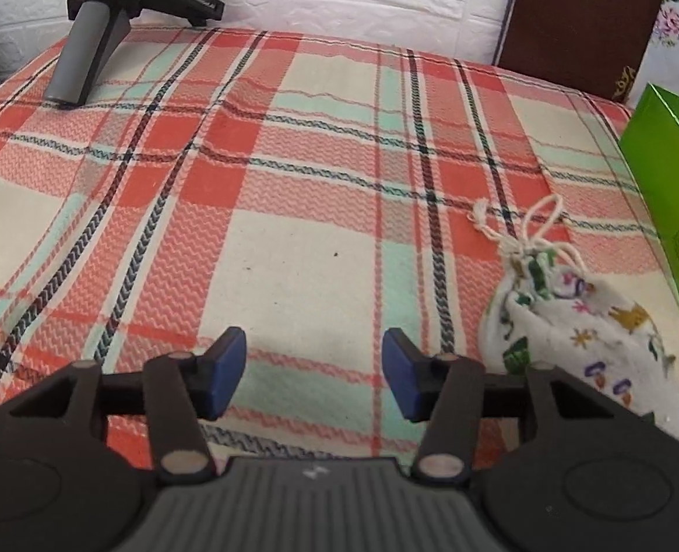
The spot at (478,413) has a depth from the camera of 77 mm.
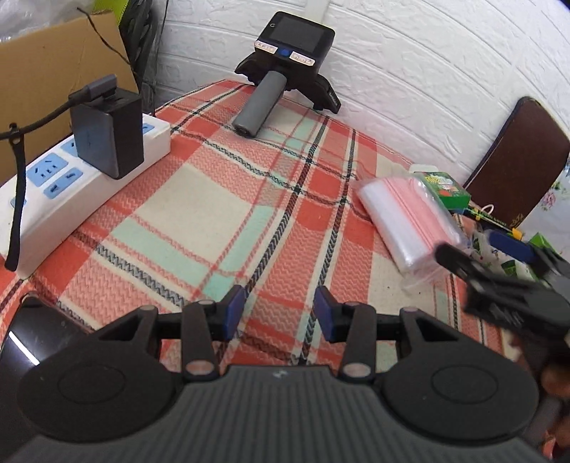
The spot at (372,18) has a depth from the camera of 292 mm.
